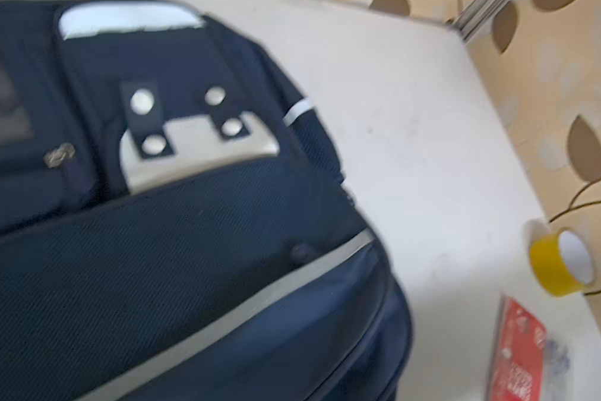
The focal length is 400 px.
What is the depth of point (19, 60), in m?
0.274
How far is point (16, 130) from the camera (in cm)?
25.2
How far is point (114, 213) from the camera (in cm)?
23.6
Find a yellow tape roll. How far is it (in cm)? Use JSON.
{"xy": [558, 255], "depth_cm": 57.3}
